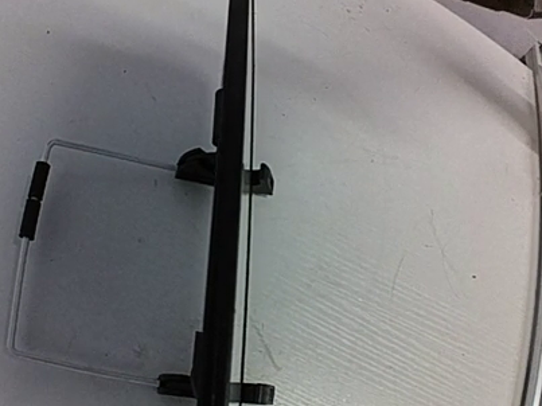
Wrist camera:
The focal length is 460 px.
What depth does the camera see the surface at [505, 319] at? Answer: 38.6 cm
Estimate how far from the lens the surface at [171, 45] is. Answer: 40.2 cm
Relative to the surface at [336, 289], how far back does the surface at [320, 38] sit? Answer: 13.0 cm
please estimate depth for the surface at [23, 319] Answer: 25.7 cm
